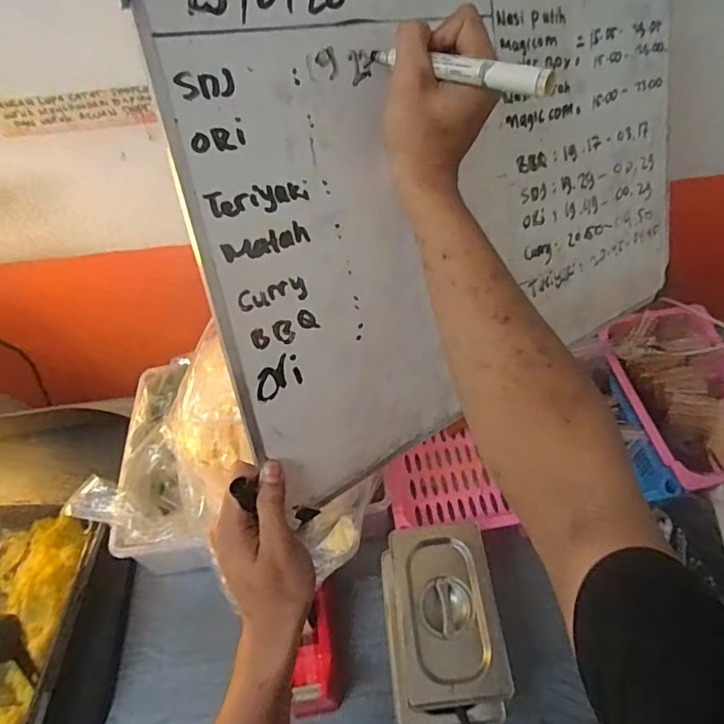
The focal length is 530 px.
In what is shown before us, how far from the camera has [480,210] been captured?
46.4cm

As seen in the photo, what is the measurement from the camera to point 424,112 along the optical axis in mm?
322

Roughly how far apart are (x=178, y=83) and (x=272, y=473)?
0.257 metres

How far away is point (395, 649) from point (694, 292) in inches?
44.57

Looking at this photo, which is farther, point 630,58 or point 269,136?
point 630,58

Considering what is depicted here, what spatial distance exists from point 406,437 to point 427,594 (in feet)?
0.904

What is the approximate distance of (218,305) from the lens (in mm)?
338

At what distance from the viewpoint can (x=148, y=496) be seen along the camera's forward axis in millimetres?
782

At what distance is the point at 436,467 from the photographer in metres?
0.821

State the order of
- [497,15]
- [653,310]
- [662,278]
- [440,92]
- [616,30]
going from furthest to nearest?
[653,310]
[662,278]
[616,30]
[497,15]
[440,92]

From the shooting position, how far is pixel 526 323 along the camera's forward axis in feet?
1.142

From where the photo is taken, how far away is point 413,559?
661mm

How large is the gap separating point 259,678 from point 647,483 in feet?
2.028

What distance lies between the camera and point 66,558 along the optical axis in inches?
30.49

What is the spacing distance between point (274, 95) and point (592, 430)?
0.952 feet

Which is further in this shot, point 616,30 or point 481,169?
point 616,30

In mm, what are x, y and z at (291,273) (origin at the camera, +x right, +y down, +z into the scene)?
(-48, -63, 361)

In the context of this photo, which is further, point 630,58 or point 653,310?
point 653,310

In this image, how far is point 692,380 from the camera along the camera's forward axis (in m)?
0.800

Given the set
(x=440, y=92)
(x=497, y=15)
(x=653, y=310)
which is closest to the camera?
(x=440, y=92)

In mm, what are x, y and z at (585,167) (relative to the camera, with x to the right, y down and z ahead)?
(234, -204, 523)

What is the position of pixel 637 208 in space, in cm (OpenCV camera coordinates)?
(32.7, -18.3, 59.8)

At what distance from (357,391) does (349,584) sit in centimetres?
41.9
